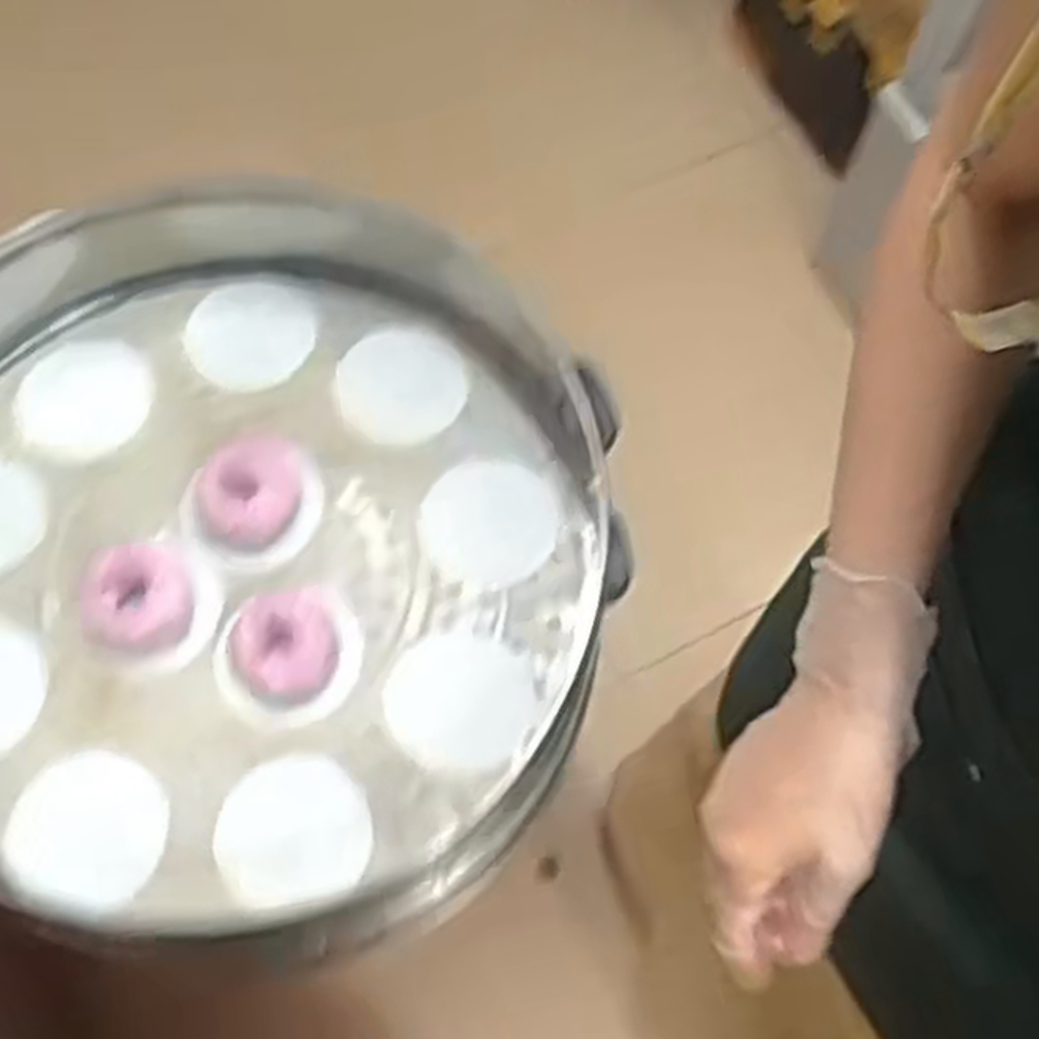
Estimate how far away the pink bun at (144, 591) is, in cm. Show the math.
Edges: (79, 598), (195, 598)
True size: about 7.8 cm
Size in the image = 195 - 79 = 116 px
Focal length: about 1260 px
Distance = focal length * true size / size in the image = 1260 * 7.8 / 116 = 84.7 cm
